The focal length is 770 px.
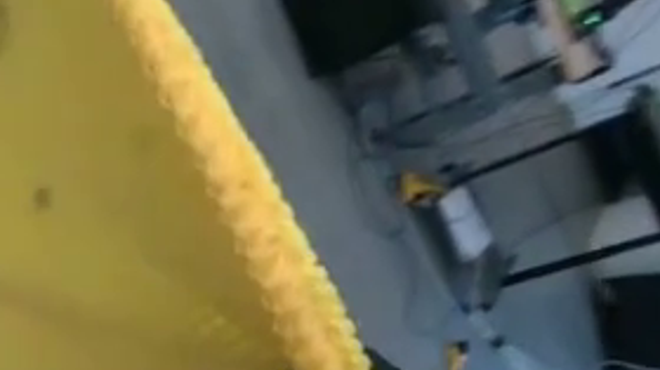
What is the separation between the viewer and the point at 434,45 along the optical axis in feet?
10.963

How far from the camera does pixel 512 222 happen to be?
145.50 inches

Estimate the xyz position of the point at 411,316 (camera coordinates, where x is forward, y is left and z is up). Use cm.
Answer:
(293.4, -30.4, -50.6)

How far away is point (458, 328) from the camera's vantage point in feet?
10.571

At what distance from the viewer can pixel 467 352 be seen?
3.214 meters

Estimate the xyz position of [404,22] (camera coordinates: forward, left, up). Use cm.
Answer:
(285.6, -25.5, 57.3)

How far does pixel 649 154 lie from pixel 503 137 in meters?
0.634

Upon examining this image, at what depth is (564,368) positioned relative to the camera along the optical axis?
4024mm

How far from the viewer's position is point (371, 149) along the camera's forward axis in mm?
3149

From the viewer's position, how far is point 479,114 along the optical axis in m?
3.154

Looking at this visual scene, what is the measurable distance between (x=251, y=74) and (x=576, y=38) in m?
1.109

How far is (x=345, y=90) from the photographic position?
3145 mm

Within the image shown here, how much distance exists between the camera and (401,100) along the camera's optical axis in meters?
3.311

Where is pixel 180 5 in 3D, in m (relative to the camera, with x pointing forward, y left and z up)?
(2.358, 0.460, 0.541)

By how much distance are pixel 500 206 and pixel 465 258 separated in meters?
0.514
